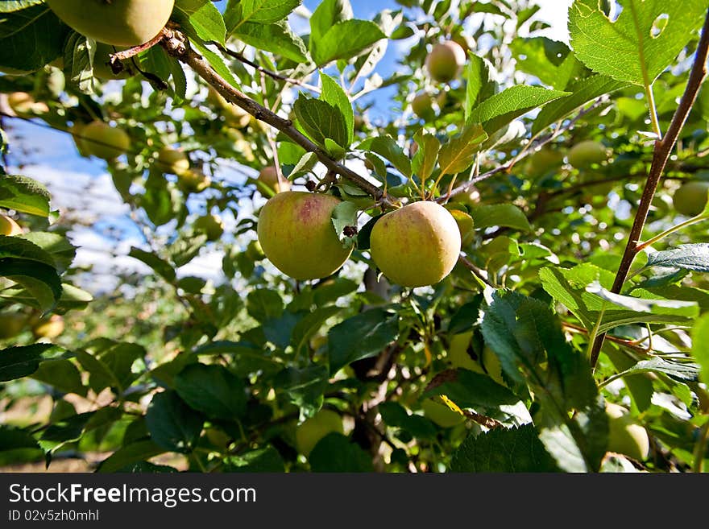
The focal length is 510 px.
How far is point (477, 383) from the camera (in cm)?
35.2
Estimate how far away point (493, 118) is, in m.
0.371
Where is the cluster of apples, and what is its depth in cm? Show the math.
Location: (392, 239)
Endpoints: (257, 229), (460, 249)
Apparent size = √((460 − 257)² + (249 − 229)²) = 204 px
Actual size ≈ 14.4 cm
Distance from the camera = focal length × actual size ÷ apparent size = 510 × 14.4 ÷ 204 = 36.0 cm
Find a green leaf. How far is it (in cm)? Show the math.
Location: (549, 379)
Endpoints: (499, 291), (598, 468)
Apparent size = √((598 − 499)² + (468 − 291)²) = 203 px
Actual size ≈ 10.8 cm
Distance from the camera = focal length × actual size ÷ apparent size = 510 × 10.8 ÷ 203 = 27.1 cm
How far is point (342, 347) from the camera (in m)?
0.484
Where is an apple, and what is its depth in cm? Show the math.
Location: (302, 234)
Endpoints: (271, 197), (331, 273)
Apparent size = √((331 − 271)² + (273 − 197)²) = 97 px
Actual size ≈ 7.0 cm
Distance from the camera = focal length × actual size ÷ apparent size = 510 × 7.0 ÷ 97 = 36.8 cm
